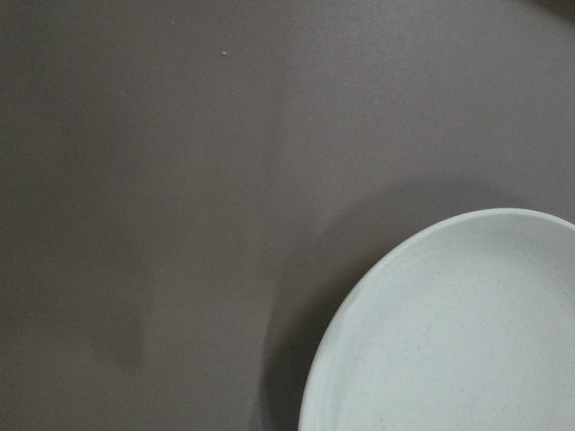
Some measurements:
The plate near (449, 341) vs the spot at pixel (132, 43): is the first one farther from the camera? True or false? true
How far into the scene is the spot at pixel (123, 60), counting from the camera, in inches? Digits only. 7.2
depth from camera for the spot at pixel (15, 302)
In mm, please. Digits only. 173
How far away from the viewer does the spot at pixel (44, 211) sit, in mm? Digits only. 175
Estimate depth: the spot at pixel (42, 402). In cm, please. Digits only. 17.5
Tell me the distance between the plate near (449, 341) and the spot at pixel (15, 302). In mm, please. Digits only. 203
